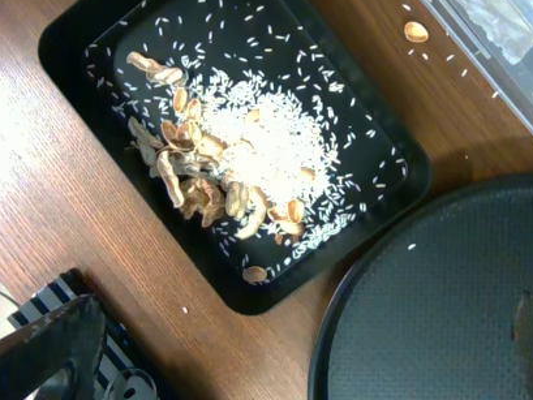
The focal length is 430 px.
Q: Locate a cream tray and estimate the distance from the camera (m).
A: I can't tell, because I don't see any cream tray.
